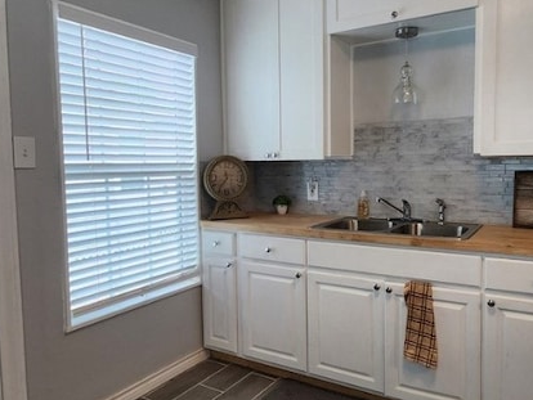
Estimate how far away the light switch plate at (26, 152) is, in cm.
187.9
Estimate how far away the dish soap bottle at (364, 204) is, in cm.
284.4
